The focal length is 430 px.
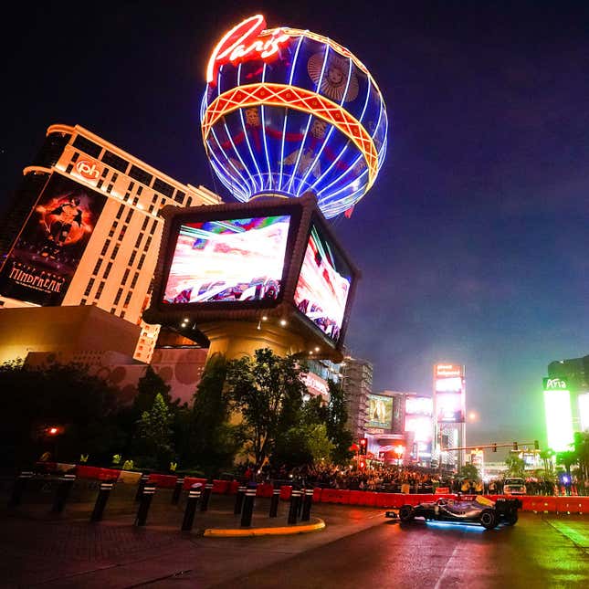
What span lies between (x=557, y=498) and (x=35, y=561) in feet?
87.6

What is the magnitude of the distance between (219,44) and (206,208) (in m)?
13.1

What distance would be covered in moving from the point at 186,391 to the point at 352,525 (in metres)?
32.2

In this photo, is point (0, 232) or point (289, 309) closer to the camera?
point (289, 309)

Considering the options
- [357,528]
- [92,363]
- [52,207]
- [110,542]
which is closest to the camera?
[110,542]

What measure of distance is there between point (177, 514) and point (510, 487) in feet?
106

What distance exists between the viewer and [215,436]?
29812 millimetres

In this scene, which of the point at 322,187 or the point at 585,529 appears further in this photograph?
the point at 322,187

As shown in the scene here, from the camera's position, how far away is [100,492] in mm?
11336

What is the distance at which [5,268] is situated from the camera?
211ft

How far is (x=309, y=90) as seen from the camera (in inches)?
1210

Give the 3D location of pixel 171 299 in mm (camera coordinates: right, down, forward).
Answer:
(-9623, 356, 33562)

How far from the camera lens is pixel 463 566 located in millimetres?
7797

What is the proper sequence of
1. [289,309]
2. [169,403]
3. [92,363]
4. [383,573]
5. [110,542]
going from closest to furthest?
[383,573]
[110,542]
[289,309]
[169,403]
[92,363]

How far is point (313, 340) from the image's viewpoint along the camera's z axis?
35.9 meters

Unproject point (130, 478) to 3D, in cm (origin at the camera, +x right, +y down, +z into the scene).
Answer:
(-944, 1059, 2469)

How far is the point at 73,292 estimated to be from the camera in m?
73.6

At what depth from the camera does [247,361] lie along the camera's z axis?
25391 millimetres

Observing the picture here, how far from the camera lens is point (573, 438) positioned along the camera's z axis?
71.0 metres

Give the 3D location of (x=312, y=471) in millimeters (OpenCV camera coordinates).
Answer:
(1172, 11369, 27594)

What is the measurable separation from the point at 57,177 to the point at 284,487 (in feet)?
249

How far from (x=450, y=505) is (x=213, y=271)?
2324 centimetres

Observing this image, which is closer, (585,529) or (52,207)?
(585,529)
